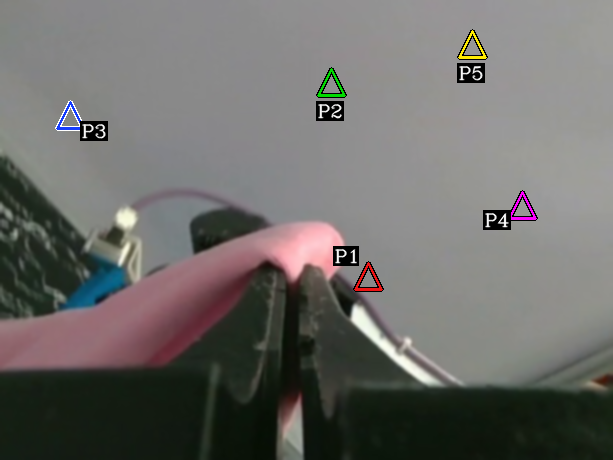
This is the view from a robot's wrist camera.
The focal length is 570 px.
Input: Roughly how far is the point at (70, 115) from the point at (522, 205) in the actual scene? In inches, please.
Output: 27.7 in
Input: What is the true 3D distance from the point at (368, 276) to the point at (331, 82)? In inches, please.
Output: 12.3 in
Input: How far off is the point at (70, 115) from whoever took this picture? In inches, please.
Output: 35.0 in
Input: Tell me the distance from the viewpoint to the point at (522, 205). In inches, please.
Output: 32.1 in
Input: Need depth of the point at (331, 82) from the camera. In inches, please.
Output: 31.0 in
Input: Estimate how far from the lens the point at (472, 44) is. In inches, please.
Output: 28.8 in
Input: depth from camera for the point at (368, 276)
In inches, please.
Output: 35.9 in
